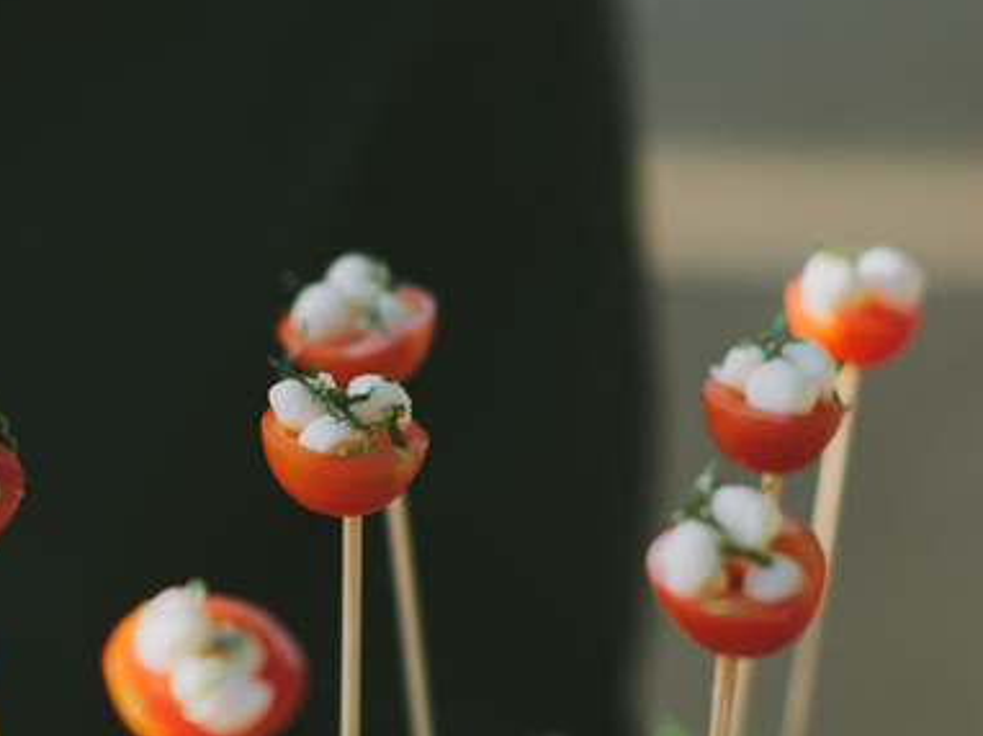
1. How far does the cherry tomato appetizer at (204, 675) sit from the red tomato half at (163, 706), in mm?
Approx. 7 millimeters.
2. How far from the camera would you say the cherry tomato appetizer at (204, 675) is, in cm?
Approx. 34.4 centimeters.
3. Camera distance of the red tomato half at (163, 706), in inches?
Approx. 13.6 inches.
